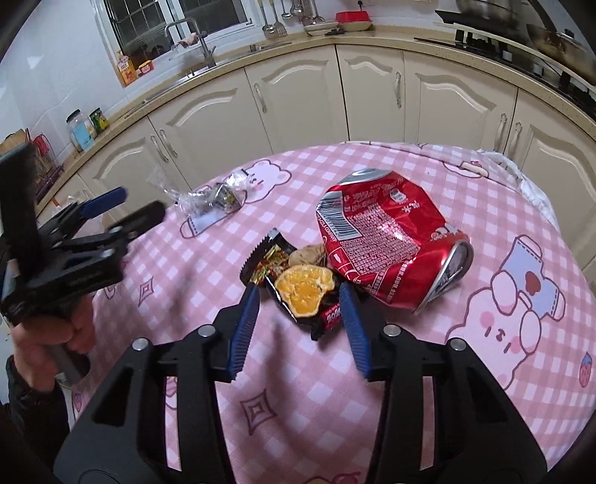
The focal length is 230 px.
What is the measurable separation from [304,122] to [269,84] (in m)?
0.263

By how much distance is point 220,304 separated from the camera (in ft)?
0.543

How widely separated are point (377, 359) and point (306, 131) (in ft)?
3.679

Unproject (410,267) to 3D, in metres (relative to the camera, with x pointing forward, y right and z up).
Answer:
(0.102, 0.054, -0.019)

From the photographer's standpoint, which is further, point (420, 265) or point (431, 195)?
point (431, 195)

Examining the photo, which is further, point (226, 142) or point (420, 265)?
point (226, 142)

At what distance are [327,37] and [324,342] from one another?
1.137 meters

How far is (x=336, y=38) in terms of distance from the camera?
2.434 ft

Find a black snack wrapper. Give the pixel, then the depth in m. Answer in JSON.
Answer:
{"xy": [319, 326], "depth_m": 0.119}

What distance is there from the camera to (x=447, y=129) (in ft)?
1.866

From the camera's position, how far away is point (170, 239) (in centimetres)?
22.8

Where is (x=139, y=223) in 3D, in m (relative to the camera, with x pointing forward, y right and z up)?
(0.134, -0.113, 0.005)

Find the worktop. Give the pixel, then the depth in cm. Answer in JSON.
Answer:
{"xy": [373, 391], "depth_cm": 10.5}

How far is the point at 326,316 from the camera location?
0.395 ft

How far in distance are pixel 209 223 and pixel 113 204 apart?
4.56 inches

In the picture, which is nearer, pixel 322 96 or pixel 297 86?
pixel 297 86

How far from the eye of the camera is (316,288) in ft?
0.418

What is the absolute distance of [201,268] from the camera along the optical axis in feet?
0.630

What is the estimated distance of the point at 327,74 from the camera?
2.899ft

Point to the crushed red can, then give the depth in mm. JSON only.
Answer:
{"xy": [387, 246], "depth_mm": 127}
